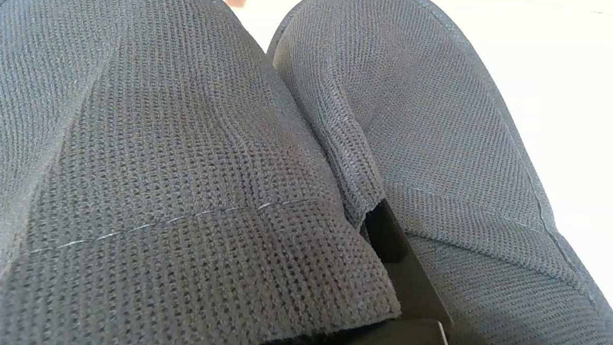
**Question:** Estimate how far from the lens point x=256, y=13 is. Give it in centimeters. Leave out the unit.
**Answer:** 49

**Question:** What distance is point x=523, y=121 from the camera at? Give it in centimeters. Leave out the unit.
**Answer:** 53

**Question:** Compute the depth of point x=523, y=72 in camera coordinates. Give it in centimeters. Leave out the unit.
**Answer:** 51

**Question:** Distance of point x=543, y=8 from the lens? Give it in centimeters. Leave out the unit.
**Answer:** 49

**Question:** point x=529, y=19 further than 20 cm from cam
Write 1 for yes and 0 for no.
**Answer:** 1

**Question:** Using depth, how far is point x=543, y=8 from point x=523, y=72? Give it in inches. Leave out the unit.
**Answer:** 4

